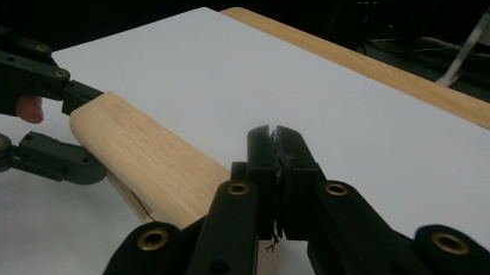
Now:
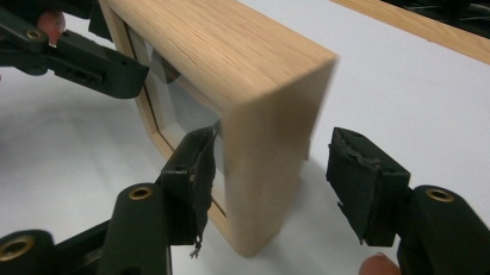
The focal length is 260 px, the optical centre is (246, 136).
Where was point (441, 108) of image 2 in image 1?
[375, 128]
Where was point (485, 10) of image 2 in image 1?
[433, 42]
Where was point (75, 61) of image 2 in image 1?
moved
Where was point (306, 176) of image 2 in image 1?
hidden
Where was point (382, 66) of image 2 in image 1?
[333, 98]
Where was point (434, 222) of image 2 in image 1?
on the gripper
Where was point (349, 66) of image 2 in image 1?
[310, 98]
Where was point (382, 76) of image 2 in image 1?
[333, 106]
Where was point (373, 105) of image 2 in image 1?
[327, 127]
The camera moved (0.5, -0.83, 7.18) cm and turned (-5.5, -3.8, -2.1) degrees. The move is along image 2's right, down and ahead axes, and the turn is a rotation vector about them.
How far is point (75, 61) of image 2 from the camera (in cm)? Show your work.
Match in image 1: it moved, so can't triangulate
Estimated depth ≈ 11.3 cm
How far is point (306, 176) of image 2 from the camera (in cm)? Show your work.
Match in image 1: hidden, so can't triangulate
Estimated depth ≈ 18.2 cm
